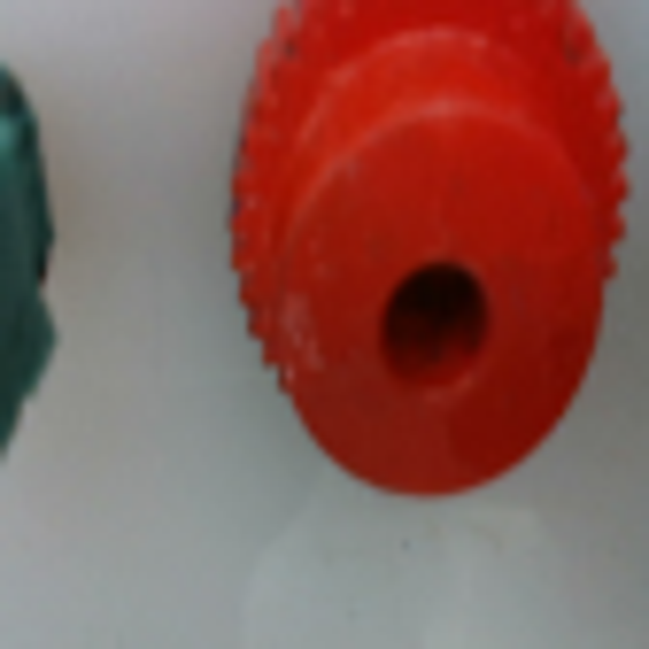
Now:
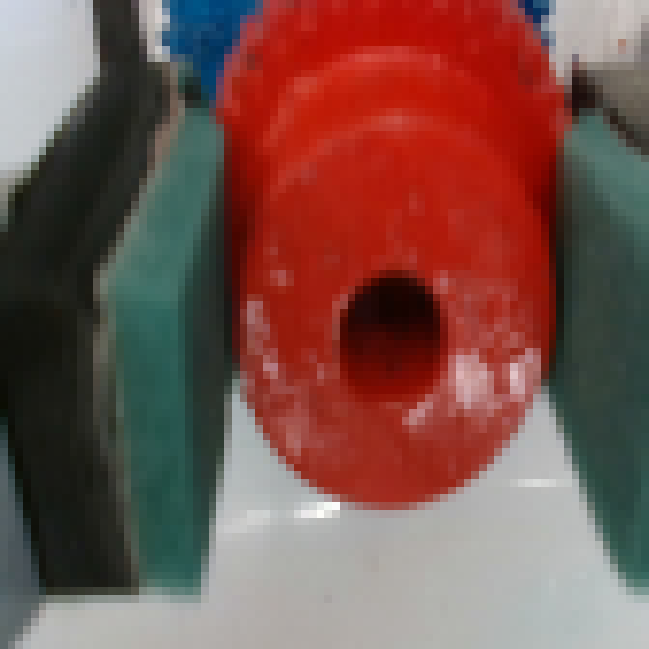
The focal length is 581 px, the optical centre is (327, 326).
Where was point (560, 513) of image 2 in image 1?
out of view
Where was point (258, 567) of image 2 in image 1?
out of view
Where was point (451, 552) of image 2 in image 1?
out of view
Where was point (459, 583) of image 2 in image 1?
out of view
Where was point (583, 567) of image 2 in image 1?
out of view
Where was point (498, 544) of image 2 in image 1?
out of view
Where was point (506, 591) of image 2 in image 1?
out of view
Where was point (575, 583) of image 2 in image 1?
out of view
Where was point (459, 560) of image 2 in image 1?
out of view
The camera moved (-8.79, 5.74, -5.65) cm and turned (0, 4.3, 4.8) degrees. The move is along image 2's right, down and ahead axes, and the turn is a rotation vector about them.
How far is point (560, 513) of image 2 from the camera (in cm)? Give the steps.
Match in image 1: out of view, so can't triangulate
Estimated depth: about 33.7 cm
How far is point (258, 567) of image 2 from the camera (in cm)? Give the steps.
Match in image 1: out of view, so can't triangulate
Estimated depth: about 34.1 cm
